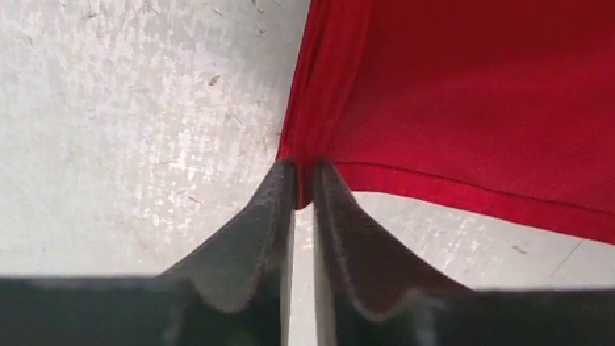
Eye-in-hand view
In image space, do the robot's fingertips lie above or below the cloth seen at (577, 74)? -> below
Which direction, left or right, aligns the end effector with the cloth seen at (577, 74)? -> right
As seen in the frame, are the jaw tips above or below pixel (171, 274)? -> above
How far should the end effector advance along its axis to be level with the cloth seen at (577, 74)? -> approximately 0.022 metres
